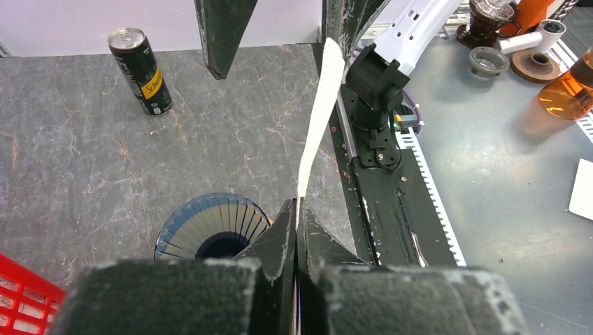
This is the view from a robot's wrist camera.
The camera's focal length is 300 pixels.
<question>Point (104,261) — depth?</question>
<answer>42.2 cm</answer>
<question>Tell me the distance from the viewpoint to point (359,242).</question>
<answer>46.2 cm</answer>
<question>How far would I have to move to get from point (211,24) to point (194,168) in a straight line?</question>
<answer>39.0 cm</answer>
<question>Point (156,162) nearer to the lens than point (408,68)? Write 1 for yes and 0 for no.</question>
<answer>0</answer>
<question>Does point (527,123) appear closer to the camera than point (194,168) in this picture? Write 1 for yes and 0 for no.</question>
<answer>0</answer>
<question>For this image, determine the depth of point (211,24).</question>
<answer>15.0 cm</answer>
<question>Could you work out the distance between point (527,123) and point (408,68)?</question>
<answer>33.5 cm</answer>
